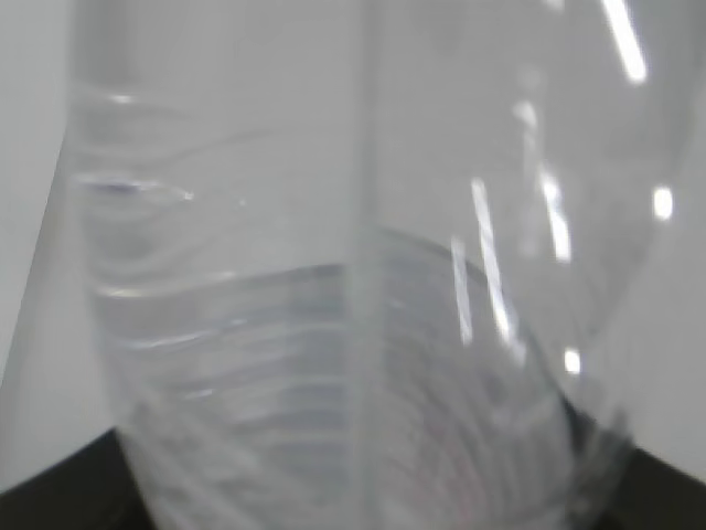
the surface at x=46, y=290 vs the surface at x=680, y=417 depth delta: 6.5 centimeters.
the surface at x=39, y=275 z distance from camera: 41.2 centimeters.
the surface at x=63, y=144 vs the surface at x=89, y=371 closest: The surface at x=89, y=371.
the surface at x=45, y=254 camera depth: 41.7 centimeters.
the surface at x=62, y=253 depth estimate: 41.9 centimeters.
